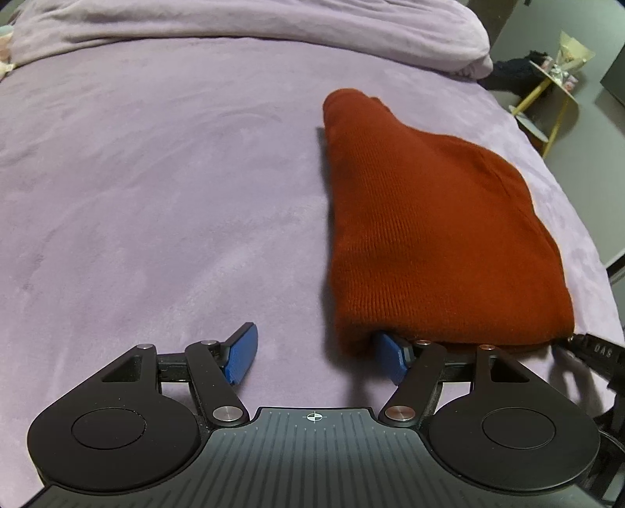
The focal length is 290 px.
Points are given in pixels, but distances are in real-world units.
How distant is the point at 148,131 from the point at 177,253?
0.16m

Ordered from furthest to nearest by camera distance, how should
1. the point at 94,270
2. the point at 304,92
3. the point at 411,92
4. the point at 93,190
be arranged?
1. the point at 411,92
2. the point at 304,92
3. the point at 93,190
4. the point at 94,270

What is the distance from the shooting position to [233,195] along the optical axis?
0.22 m

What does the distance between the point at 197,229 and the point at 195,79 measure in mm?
268

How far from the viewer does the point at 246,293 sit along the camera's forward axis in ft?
0.57

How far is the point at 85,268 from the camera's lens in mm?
155

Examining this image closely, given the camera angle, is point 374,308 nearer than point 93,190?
Yes

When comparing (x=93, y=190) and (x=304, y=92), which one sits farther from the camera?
(x=304, y=92)

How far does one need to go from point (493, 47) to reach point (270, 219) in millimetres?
3109

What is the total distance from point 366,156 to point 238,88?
24.3 centimetres

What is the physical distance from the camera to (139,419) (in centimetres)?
5.3

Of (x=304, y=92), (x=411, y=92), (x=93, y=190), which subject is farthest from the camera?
(x=411, y=92)

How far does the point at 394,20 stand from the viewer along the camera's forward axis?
50.6 centimetres

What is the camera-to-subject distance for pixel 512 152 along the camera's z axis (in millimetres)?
418

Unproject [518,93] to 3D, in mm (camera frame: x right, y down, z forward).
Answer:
(1434, -1167, 1427)

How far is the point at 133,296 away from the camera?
0.16 metres

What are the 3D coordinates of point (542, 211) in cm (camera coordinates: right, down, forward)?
(34.6, -7.2, 33.9)

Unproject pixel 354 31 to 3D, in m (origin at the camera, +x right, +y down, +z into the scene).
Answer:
(0.083, -0.476, 0.469)

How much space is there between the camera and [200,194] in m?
0.21

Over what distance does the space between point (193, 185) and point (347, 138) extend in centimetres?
12.7

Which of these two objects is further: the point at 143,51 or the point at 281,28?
the point at 281,28

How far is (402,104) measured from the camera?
1.290 feet

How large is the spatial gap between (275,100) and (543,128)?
211.8cm
